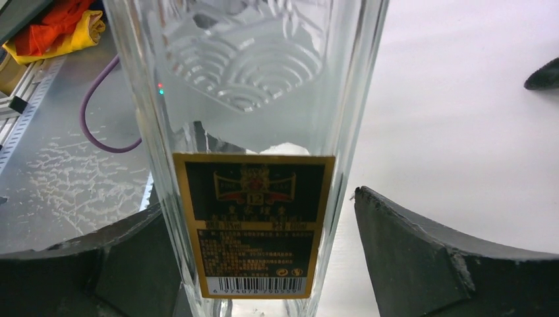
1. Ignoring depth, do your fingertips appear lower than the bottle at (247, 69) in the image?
yes
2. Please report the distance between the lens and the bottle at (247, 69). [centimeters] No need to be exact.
7 centimetres
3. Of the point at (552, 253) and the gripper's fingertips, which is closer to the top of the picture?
the gripper's fingertips
